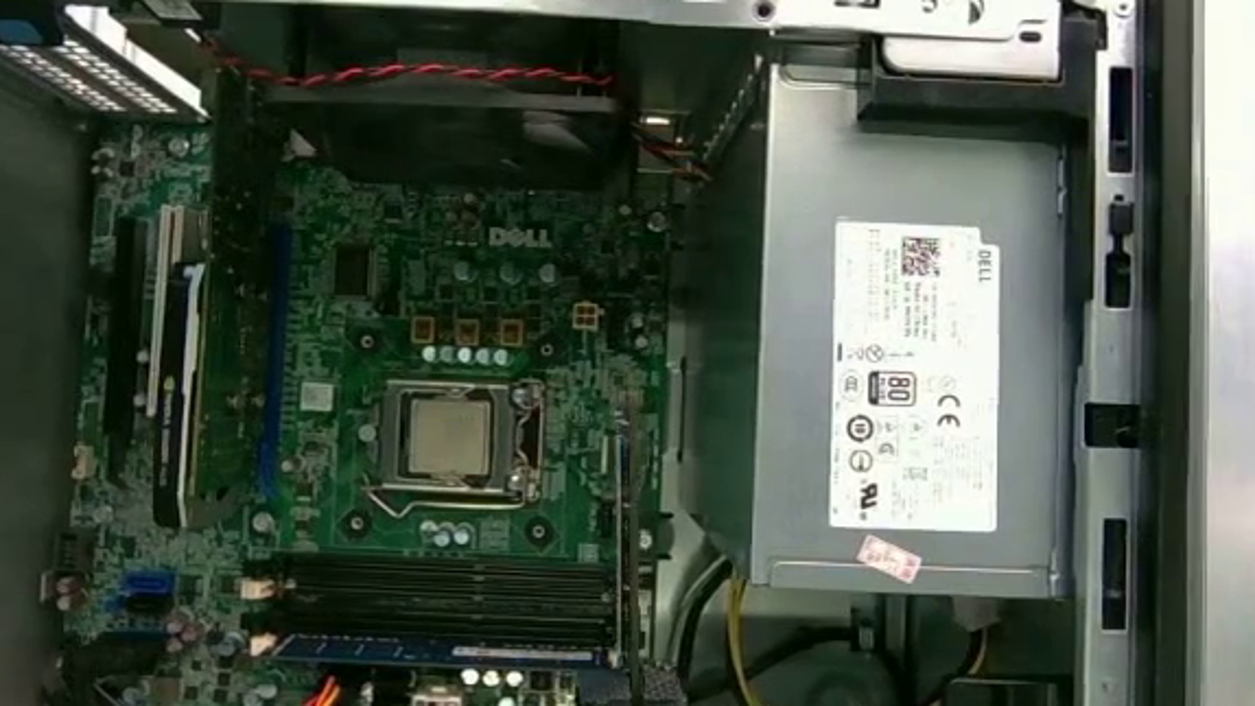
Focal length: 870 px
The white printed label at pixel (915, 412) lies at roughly 22 cm from the camera.
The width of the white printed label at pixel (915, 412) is 4 cm.
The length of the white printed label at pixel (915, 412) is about 8 cm.
